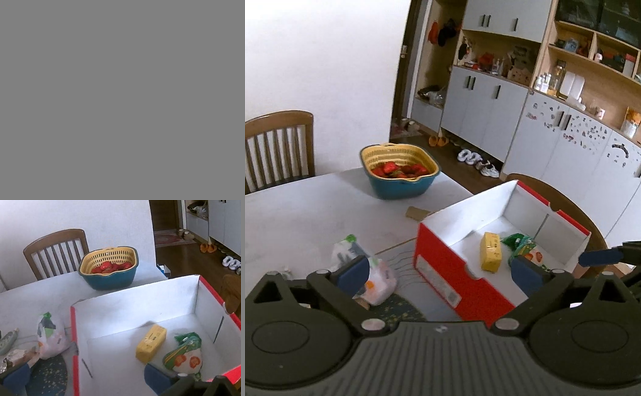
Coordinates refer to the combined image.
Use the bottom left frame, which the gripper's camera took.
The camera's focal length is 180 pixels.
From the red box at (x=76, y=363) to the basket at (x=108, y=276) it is 0.28 meters.
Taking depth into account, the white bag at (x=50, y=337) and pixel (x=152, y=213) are 2.94 meters apart.
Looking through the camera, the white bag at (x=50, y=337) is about 0.37 meters away.
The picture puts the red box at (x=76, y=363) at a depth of 0.24 meters.
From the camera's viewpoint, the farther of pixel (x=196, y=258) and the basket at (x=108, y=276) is pixel (x=196, y=258).
